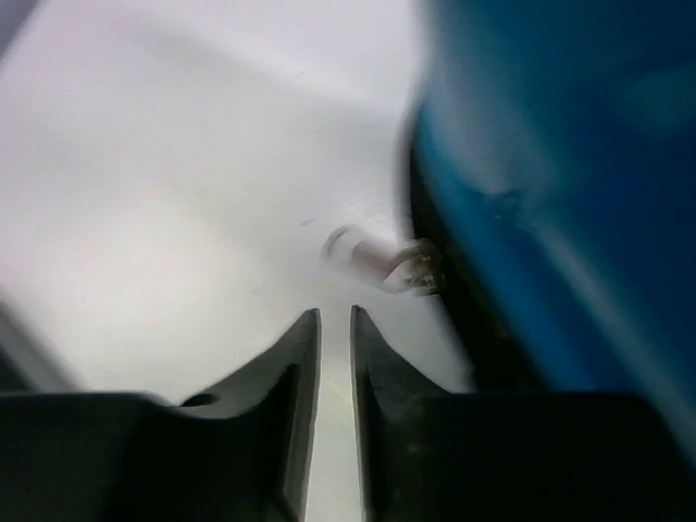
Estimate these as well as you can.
camera-to-point (351, 463) distance	23cm.
camera-to-point (300, 156) distance	28cm.
camera-to-point (373, 245) distance	25cm.
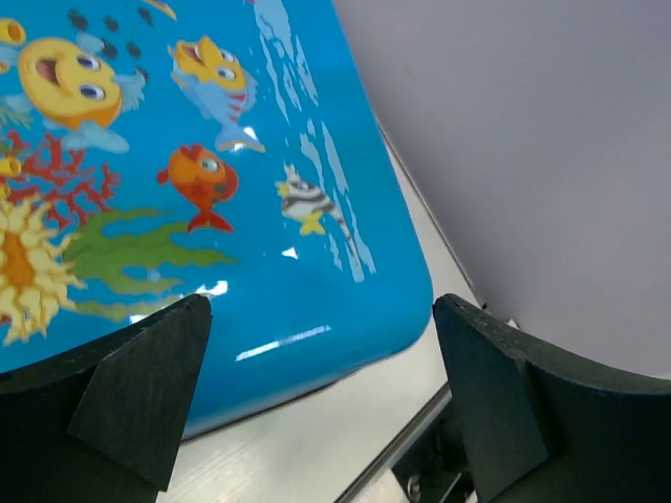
camera-to-point (402, 100) distance	72cm.
camera-to-point (196, 365) distance	14cm.
camera-to-point (427, 449) distance	51cm.
